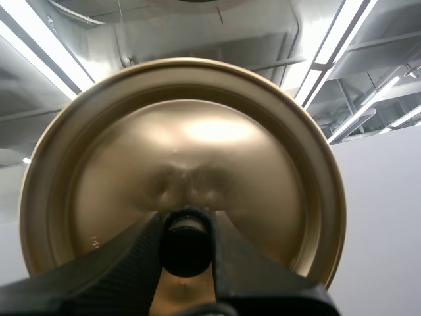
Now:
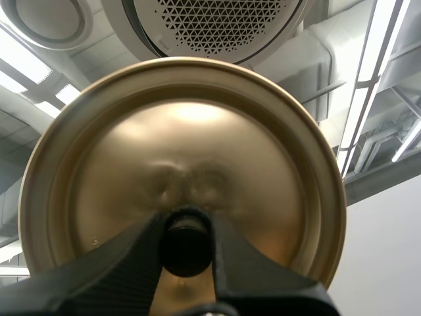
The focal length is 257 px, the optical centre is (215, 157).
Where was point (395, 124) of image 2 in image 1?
[331, 116]
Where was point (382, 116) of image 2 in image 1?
[324, 106]
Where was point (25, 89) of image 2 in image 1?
out of view
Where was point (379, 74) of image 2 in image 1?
[334, 61]
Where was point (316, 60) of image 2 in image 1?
[283, 27]
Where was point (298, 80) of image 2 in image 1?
[262, 44]
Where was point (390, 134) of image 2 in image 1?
[325, 124]
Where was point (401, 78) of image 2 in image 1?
[350, 72]
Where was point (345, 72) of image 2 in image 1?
[307, 49]
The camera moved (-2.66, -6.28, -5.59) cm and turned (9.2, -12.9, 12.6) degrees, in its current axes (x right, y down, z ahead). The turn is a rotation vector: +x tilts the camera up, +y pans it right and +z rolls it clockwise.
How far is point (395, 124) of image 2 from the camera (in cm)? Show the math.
Same point in image 1: (331, 116)
Lens distortion: small
Without the rotation = (331, 116) rotated by (-9.2, 12.9, -12.6) degrees = (397, 121)
Parallax in y = 121 - 124 = -3 px, too small to triangulate
Depth by eye ≈ 485.9 cm
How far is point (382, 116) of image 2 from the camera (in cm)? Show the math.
Same point in image 1: (324, 106)
Lens distortion: small
Without the rotation = (324, 106) rotated by (-9.2, 12.9, -12.6) degrees = (385, 113)
Parallax in x = 385 - 382 = 3 px, too small to triangulate
Depth by eye ≈ 455.1 cm
